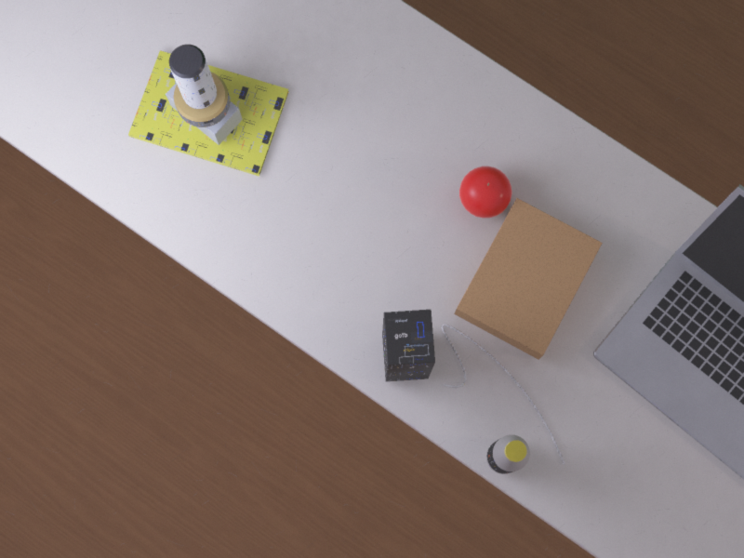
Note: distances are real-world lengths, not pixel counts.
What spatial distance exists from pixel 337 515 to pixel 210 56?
3.534 feet

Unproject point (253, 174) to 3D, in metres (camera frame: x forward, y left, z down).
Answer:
(1.863, 0.192, -0.170)

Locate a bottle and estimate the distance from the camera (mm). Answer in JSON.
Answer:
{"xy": [508, 454], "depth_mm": 1614}

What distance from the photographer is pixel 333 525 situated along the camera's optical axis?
8.163 feet

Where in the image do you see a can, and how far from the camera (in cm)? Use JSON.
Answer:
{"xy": [192, 76], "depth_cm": 165.5}

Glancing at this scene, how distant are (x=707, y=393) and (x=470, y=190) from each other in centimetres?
48.5

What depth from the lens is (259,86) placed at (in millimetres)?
1885

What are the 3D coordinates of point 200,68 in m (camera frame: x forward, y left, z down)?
(1.655, 0.247, -0.304)

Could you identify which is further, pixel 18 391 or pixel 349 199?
pixel 18 391

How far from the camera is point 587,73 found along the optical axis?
270.2cm

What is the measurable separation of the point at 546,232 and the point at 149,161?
65.0 cm

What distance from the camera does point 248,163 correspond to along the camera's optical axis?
1.859 metres

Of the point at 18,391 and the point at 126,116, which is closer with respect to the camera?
the point at 126,116

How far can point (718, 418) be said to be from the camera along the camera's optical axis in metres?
1.775

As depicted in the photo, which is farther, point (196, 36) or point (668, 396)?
point (196, 36)

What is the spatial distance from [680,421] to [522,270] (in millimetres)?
338

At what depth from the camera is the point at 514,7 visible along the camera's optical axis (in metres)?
2.736

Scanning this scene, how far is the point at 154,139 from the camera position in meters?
1.867

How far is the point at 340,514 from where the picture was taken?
2.493 meters
